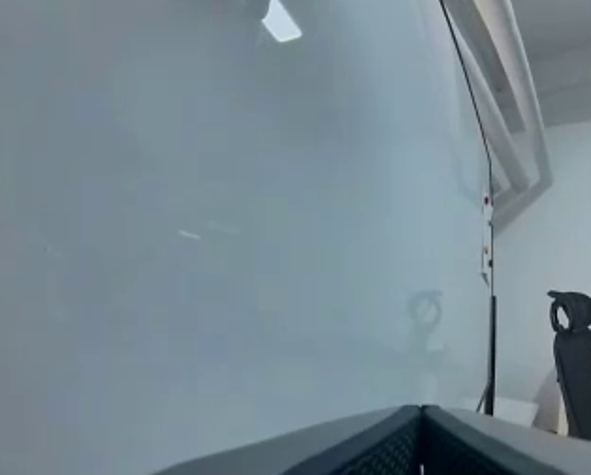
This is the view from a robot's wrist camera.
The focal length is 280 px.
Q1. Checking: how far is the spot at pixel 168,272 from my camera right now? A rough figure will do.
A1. 0.11 meters.

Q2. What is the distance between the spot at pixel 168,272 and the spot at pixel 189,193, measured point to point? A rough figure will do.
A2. 0.03 meters.

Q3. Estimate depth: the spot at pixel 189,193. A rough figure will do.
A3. 0.11 meters.

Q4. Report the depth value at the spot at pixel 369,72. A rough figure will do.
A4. 0.22 meters.

